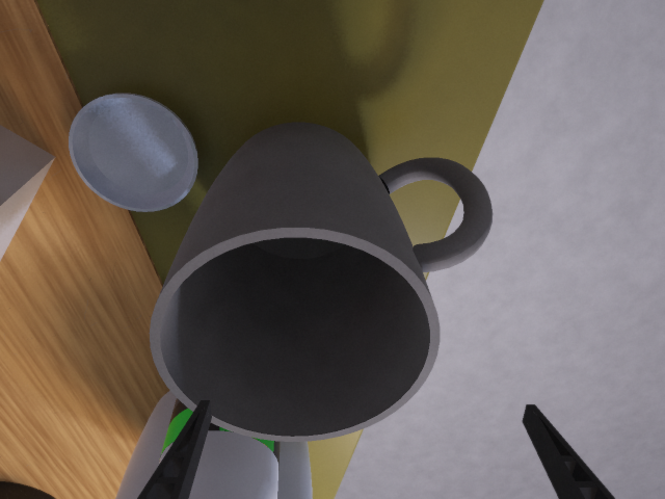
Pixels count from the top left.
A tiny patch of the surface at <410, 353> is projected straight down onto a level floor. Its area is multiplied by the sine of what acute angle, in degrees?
0°
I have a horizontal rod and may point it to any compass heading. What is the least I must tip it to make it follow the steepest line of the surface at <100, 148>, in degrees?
0°
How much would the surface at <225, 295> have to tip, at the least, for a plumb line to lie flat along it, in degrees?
4°
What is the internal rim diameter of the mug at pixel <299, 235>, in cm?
8.7 centimeters
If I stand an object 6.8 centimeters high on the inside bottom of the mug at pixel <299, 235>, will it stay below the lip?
yep
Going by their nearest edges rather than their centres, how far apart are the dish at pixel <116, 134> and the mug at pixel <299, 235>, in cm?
1.1 centimeters
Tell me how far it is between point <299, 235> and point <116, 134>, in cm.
14.0 centimeters
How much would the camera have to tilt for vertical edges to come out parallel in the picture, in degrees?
57°
